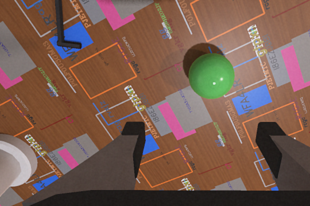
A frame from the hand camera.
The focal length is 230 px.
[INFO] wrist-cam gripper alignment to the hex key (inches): left by 6 and up by 1
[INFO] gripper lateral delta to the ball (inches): right by 1
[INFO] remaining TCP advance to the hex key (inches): 8
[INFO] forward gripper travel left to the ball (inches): 6
